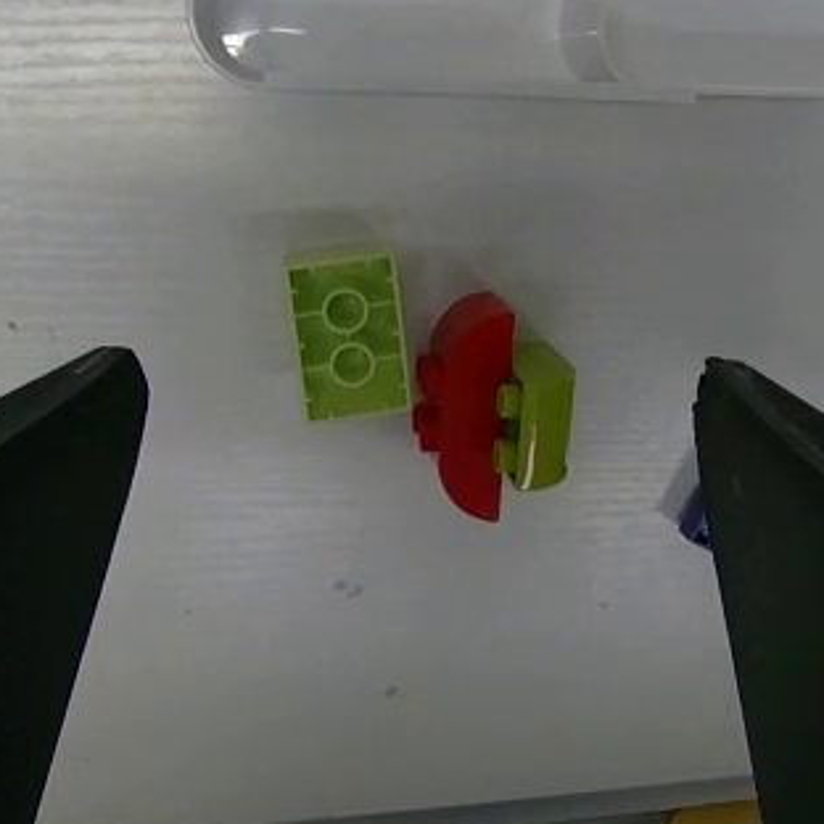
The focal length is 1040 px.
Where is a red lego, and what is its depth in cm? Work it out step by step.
Location: (468, 357)
Opposite edges: (453, 499), (473, 294)
Size in pixels = sqrt((473 - 453)**2 + (499 - 294)**2) = 206 px
Actual size ~ 6.0 cm
Depth = focal length * actual size / size in pixels = 1040 * 6.0 / 206 = 30.3 cm
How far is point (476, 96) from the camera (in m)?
0.312
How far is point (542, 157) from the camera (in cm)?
31.9
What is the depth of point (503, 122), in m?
0.315
